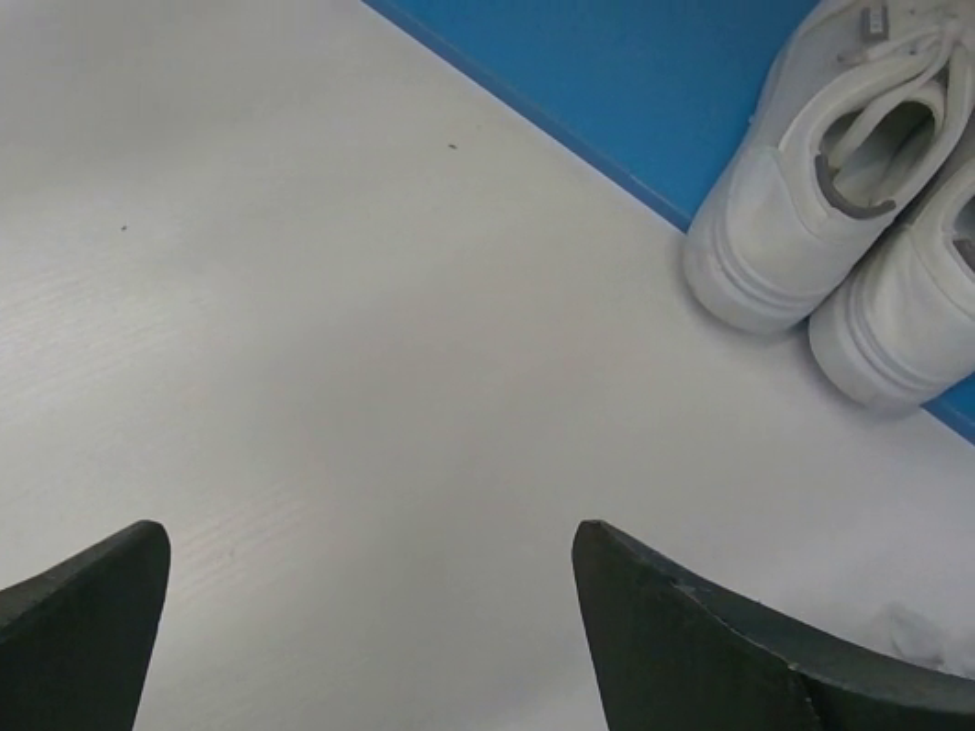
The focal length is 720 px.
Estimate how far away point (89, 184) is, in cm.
35.9
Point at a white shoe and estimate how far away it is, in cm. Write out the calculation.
Pixel: (867, 100)
Opposite edges: (757, 114), (915, 195)
Size in pixels = sqrt((915 - 757)^2 + (195 - 114)^2) = 178 px
Physical size ≈ 8.2 cm
Depth = focal length * physical size / size in pixels = 720 * 8.2 / 178 = 33.2 cm
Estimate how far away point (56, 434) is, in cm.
32.9
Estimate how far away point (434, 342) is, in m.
0.352
